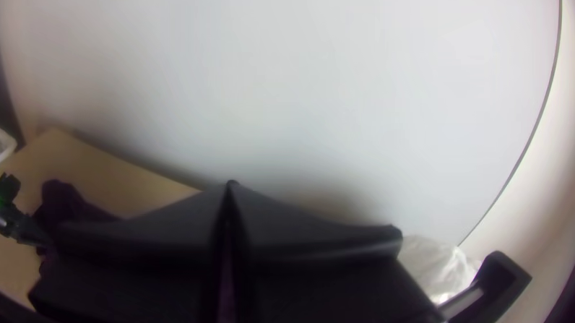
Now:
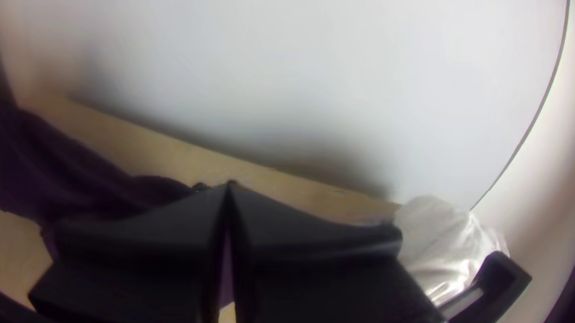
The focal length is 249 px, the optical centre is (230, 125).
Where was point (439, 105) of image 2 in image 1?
[432, 145]
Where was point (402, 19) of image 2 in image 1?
[395, 68]
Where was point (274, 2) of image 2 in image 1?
[274, 58]
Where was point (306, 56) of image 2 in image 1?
[304, 108]
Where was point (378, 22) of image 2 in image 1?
[372, 74]
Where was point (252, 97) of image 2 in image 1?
[254, 145]
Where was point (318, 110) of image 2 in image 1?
[316, 157]
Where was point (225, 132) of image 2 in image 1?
[229, 177]
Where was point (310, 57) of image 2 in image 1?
[308, 109]
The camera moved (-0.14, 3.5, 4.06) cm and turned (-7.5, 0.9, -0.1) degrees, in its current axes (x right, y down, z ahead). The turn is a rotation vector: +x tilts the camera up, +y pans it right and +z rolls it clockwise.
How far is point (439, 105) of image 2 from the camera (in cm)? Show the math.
In image 1: (432, 145)
Lens distortion: too large to triangulate
Estimated depth ≈ 40.6 cm
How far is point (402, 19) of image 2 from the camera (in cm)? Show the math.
In image 1: (395, 68)
Lens distortion: too large to triangulate
Estimated depth ≈ 35.1 cm
